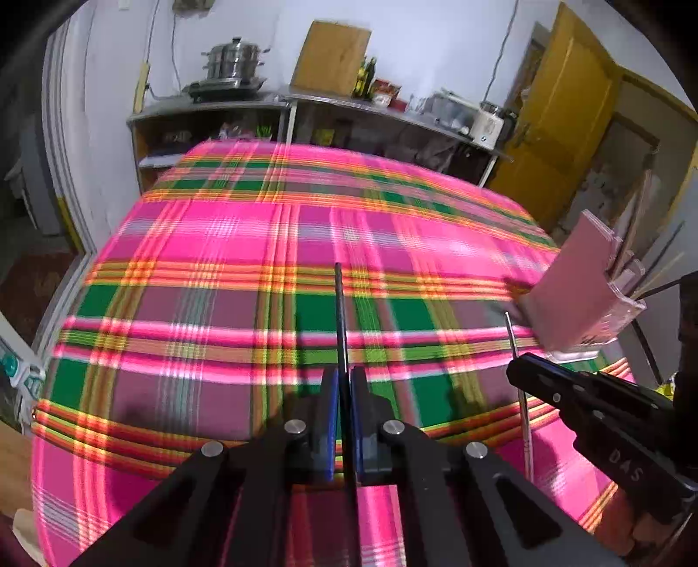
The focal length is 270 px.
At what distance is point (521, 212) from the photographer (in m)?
0.53

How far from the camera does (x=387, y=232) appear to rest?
0.29 m

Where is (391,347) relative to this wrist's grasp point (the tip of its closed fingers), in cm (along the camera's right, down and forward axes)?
(3.4, -0.3, 6.6)

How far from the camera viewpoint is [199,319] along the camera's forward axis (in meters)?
0.17

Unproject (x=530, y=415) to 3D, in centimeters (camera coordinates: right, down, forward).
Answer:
(16.2, 9.7, 18.0)

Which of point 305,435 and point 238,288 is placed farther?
point 238,288

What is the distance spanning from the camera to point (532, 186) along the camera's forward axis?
4.279 ft

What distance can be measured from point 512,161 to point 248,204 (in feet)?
4.70

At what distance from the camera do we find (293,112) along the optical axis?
2.869ft

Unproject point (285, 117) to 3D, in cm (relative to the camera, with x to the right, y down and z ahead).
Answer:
(-24.7, -76.4, 87.8)

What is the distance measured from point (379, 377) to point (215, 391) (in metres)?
0.11

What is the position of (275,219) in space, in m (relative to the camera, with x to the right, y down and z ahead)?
(-0.074, -0.090, 0.264)

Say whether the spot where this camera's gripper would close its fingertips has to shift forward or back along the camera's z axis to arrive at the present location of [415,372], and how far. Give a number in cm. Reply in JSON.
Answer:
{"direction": "forward", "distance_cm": 5.7}

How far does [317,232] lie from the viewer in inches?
10.40

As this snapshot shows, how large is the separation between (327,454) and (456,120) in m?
1.60

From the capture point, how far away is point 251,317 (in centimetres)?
18.5

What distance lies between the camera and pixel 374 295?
0.741 feet

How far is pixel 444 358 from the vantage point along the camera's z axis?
0.20 m

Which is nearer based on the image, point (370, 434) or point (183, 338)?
point (370, 434)

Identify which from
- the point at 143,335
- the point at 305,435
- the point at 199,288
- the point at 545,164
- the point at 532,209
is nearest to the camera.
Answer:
the point at 305,435

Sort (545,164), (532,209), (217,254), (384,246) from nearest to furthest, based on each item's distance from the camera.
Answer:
(217,254), (384,246), (545,164), (532,209)

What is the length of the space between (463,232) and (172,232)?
0.36m

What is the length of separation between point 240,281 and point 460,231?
0.29 m

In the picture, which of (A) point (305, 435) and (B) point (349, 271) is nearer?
(A) point (305, 435)

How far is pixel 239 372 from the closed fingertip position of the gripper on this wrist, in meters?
0.07

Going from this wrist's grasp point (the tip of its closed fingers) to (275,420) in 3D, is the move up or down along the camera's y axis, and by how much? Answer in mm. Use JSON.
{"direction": "down", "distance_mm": 34}

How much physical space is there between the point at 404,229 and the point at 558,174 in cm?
184.2
